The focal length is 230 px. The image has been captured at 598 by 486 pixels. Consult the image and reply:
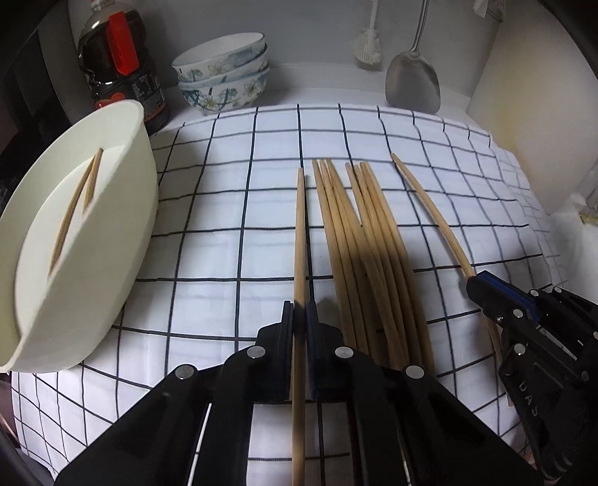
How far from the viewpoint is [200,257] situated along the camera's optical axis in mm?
152

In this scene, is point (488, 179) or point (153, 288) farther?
point (488, 179)

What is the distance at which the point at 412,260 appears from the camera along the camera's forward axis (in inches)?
6.04

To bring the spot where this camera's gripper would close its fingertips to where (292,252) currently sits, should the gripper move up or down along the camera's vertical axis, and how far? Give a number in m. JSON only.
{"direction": "up", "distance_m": 0.033}

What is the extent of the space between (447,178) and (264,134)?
0.198m

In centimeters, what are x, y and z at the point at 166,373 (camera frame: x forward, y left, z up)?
(11.1, 8.4, -7.8)

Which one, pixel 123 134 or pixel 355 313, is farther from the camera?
pixel 123 134

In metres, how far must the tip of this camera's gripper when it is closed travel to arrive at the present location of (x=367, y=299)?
0.044

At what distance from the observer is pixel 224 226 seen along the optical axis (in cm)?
16.4

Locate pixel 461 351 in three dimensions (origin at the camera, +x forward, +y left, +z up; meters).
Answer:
(0.120, -0.114, -0.071)

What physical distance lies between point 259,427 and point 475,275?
16.6 cm

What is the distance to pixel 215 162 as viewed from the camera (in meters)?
0.199

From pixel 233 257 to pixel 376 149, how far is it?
0.568ft

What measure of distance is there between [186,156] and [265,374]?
0.717 ft

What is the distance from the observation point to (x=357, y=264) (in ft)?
0.485

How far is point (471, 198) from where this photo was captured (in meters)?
0.188

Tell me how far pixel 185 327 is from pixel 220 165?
14.6cm

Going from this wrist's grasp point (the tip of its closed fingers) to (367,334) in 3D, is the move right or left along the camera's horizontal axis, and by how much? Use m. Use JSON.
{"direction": "right", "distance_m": 0.041}

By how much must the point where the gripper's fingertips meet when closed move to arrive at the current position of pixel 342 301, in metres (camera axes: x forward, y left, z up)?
(0.006, -0.027, 0.004)

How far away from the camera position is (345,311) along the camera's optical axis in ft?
0.436

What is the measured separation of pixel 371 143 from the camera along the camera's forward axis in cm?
21.1

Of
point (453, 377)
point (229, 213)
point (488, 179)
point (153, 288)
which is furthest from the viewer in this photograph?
point (488, 179)

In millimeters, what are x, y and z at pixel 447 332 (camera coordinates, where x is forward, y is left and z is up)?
(127, -102, -57)

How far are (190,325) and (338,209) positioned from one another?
133 mm

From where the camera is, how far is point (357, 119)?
0.714 ft

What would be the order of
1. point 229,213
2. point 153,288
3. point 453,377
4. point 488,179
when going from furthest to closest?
point 488,179, point 229,213, point 153,288, point 453,377

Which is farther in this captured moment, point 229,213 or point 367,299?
point 229,213
